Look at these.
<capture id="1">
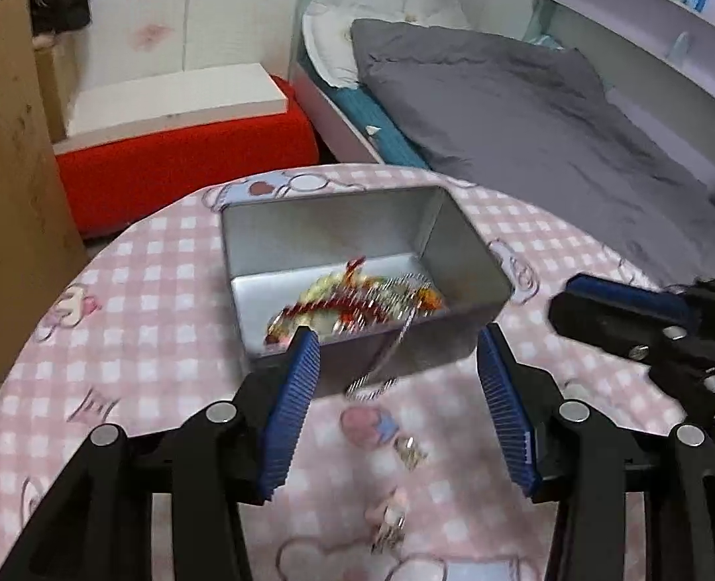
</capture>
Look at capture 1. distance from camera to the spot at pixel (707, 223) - 31.1 inches
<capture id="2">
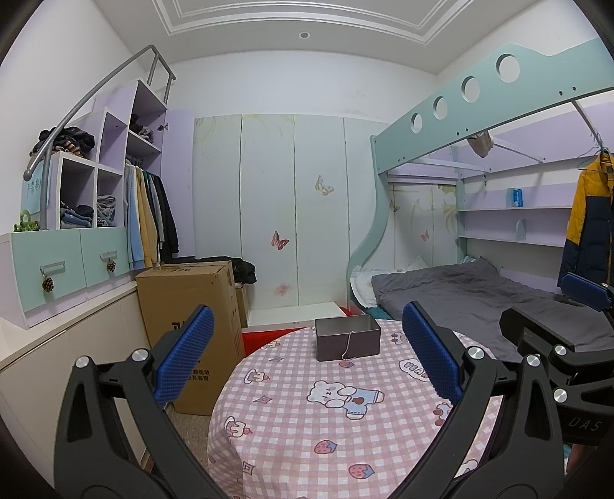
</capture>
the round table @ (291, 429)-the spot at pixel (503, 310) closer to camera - the round table @ (291, 429)
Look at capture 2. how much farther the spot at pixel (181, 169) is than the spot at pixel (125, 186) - 19.4 inches
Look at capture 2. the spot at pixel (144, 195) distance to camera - 42.8 inches
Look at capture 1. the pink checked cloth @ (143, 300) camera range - 9.4 inches
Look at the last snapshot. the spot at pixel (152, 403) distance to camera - 1.7 inches
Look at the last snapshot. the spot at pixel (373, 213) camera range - 70.4 inches
